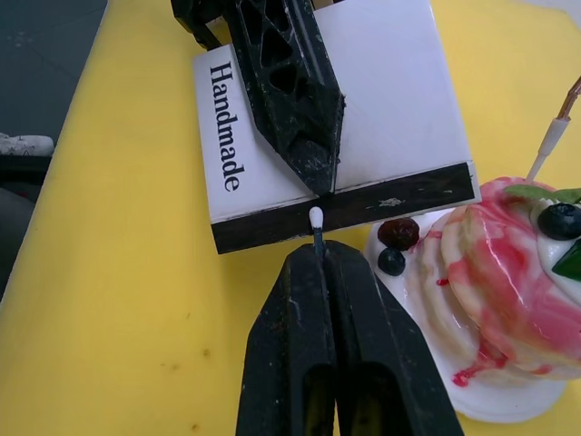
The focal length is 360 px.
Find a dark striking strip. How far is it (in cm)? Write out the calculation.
Pixel: (447, 185)
Edges: (215, 241), (471, 180)
Size in pixels = √((471 − 215)² + (241 − 180)²) = 263 px
Physical size ≈ 8.2 cm
Distance from the camera = focal length × physical size / size in pixels = 360 × 8.2 / 263 = 11.2 cm
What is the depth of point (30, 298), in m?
0.141
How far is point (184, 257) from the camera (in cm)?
16.5
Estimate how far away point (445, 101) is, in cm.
10.9
